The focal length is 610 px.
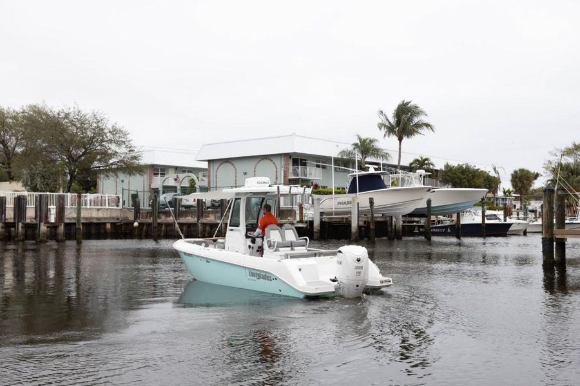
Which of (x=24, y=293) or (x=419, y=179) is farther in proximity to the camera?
(x=419, y=179)

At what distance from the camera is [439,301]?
44.3 feet

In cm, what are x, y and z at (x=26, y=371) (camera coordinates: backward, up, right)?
(-773, -227, -334)

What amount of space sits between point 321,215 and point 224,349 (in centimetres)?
3298

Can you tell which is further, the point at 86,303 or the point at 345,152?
the point at 345,152

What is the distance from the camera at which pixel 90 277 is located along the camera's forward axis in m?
18.3

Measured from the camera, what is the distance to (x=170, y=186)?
6303 centimetres

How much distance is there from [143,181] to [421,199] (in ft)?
109

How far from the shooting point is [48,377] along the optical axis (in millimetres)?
7484

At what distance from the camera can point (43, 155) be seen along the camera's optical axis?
151 feet

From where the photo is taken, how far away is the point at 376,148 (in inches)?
2229

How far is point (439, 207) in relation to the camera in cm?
4228

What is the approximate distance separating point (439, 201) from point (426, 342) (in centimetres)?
3334

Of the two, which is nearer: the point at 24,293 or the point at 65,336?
the point at 65,336

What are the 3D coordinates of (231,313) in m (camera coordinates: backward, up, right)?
(-11.72, -2.32, -1.12)

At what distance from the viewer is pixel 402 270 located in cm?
2022

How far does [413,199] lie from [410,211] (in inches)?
56.6

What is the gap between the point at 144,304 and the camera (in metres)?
13.1

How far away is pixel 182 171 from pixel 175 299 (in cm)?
5233

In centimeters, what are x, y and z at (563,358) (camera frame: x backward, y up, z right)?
(-859, -233, 385)

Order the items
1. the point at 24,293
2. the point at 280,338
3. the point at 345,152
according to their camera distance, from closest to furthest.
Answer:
the point at 280,338, the point at 24,293, the point at 345,152

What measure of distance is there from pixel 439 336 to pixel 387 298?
349cm

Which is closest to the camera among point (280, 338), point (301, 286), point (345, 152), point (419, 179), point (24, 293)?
point (280, 338)
